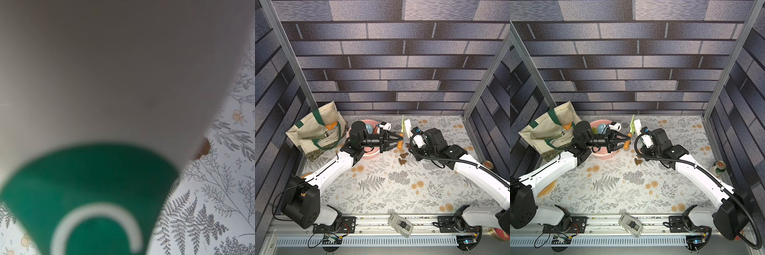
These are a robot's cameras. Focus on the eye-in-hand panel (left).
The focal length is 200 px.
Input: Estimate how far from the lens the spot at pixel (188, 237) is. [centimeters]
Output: 27.1 cm
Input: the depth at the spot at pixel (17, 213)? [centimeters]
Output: 4.2 cm
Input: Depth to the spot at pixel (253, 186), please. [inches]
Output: 11.6 in
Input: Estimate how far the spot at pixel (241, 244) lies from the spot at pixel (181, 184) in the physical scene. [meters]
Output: 0.099 m
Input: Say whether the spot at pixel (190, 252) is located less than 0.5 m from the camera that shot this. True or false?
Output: true
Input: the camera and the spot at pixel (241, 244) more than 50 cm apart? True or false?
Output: false
